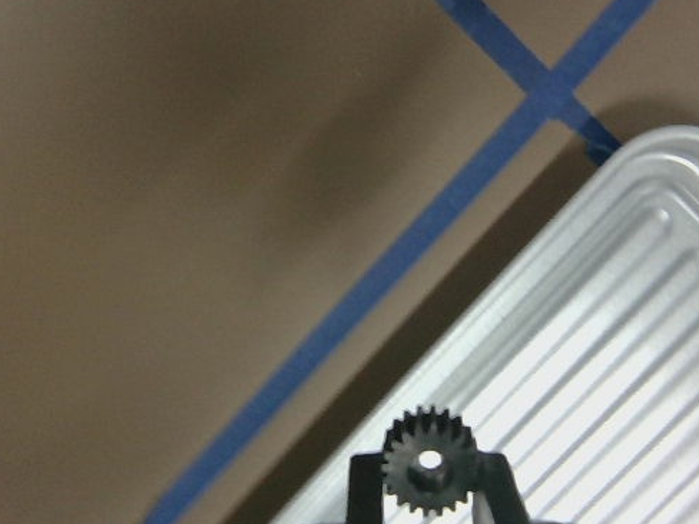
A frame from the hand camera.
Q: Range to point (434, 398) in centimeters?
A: Estimated at 22.2 centimeters.
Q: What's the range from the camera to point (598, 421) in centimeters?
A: Roughly 22.4 centimeters from the viewpoint.
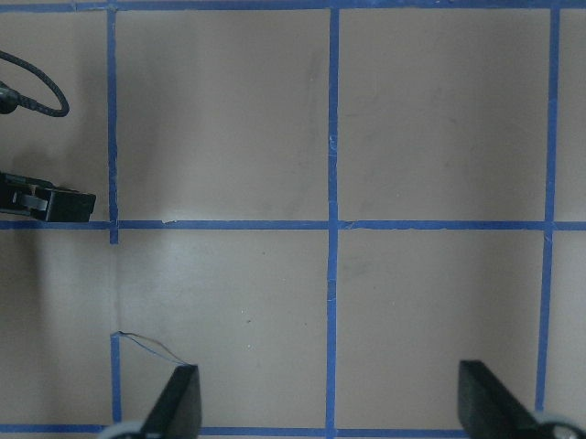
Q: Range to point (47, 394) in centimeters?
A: Estimated at 49.2 centimeters.
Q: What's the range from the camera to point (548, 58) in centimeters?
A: Roughly 45.8 centimeters from the viewpoint.
